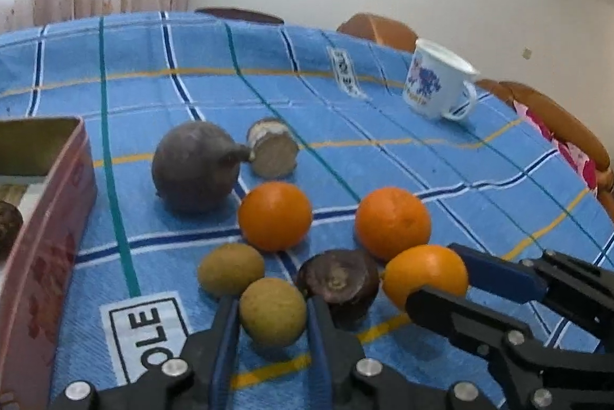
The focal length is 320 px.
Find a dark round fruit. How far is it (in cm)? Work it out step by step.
Pixel: (344, 277)
Edges: (316, 255), (370, 306)
Size in pixels = √((370 − 316)² + (306 − 255)²) = 74 px
Actual size ≈ 3.4 cm
Distance from the camera = focal length × actual size ÷ size in pixels = 320 × 3.4 ÷ 74 = 14.7 cm
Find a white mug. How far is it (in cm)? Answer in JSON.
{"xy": [438, 84], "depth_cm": 37.3}
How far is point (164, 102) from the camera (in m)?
0.27
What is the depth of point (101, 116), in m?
0.24
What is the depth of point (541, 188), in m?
0.31
